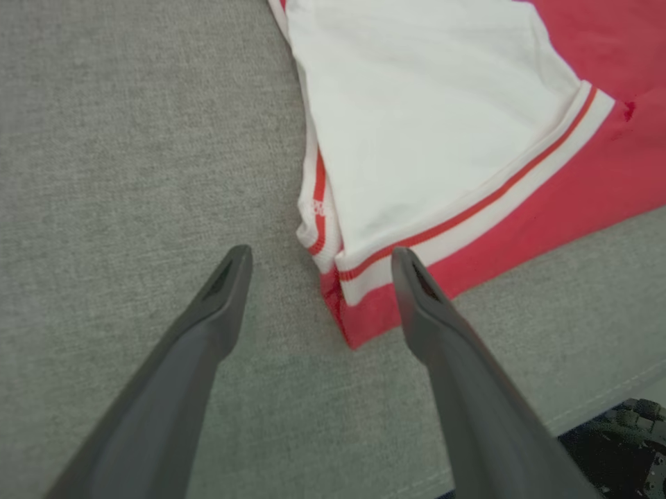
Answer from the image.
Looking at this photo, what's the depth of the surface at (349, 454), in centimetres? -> Its depth is about 11.8 cm.
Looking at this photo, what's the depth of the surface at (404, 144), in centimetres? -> Its depth is about 13.6 cm.
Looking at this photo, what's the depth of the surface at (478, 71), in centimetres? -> Its depth is about 15.2 cm.
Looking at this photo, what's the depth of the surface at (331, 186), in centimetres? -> Its depth is about 12.3 cm.
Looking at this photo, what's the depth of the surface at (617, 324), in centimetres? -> Its depth is about 16.2 cm.
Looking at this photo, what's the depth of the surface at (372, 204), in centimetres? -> Its depth is about 12.4 cm.
